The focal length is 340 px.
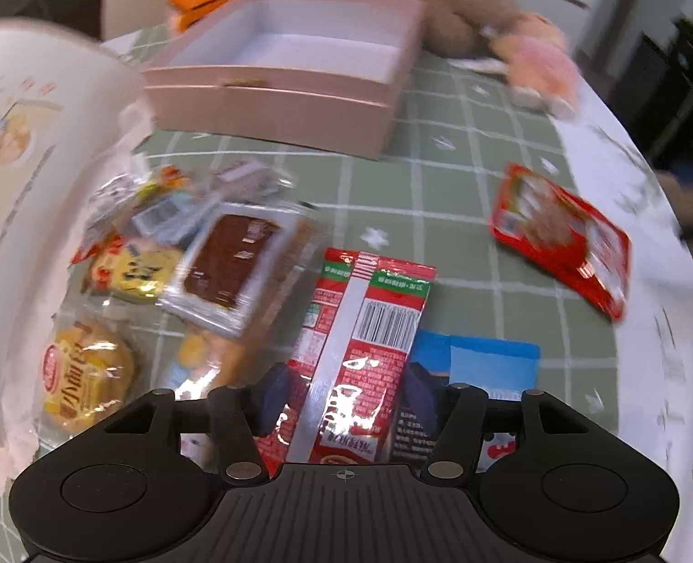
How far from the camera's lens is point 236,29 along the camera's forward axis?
270 mm

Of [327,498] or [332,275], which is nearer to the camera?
[327,498]

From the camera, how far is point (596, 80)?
67.41 inches

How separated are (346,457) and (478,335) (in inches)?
3.30

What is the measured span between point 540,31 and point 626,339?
301mm

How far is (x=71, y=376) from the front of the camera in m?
0.112

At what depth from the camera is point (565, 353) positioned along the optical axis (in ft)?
0.496

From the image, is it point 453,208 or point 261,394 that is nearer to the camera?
point 261,394

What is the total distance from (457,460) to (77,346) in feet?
0.521

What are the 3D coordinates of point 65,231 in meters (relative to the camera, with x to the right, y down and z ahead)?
(-0.201, -0.038, 0.182)

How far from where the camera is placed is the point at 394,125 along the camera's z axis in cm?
22.1

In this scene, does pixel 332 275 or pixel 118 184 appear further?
pixel 118 184

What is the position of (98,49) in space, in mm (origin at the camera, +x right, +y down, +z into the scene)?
(-228, -217, 195)

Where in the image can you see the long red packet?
(366, 338)

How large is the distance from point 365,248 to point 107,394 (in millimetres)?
146

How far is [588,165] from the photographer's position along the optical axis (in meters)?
0.216

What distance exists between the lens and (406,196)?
193 mm

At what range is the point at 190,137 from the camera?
0.219 m
